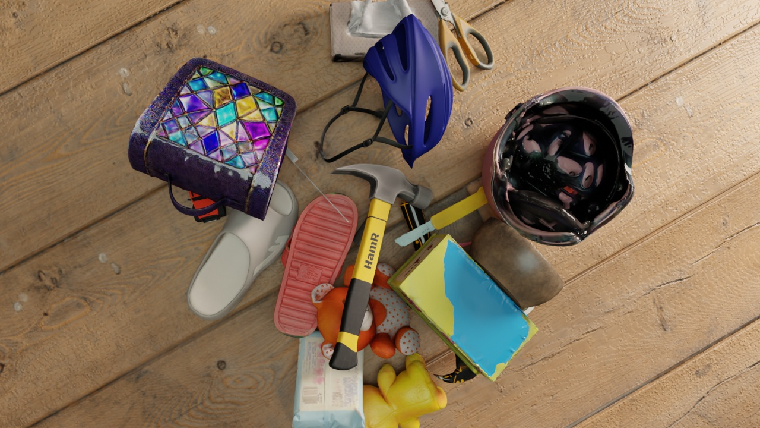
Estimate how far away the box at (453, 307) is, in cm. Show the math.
Edges: (413, 253), (513, 356)
Real span across the line of sight ≈ 23.0 cm
Apparent span = √((513 − 413)² + (356 − 253)²) = 144 px
Focal length ≈ 540 px
Distance from the camera = focal length × real span ÷ apparent span = 540 × 23.0 ÷ 144 = 86.2 cm
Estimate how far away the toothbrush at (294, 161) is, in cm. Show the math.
Edges: (286, 150), (348, 221)
Real span across the line of sight ≈ 15.3 cm
Apparent span = √((348 − 286)² + (221 − 150)²) = 94 px
Distance from the camera = focal length × real span ÷ apparent span = 540 × 15.3 ÷ 94 = 87.9 cm
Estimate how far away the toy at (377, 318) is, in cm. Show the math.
Edges: (312, 290), (419, 346)
Real span across the line of sight ≈ 19.6 cm
Apparent span = √((419 − 312)² + (346 − 290)²) = 121 px
Distance from the camera = focal length × real span ÷ apparent span = 540 × 19.6 ÷ 121 = 87.5 cm
